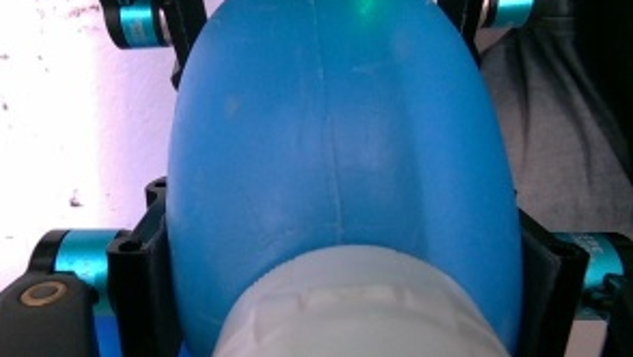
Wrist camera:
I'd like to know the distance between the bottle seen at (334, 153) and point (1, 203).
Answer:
0.323 metres
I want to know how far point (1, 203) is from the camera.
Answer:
0.310 metres
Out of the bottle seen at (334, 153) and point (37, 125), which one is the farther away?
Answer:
Point (37, 125)
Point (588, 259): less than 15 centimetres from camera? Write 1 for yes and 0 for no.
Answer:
1
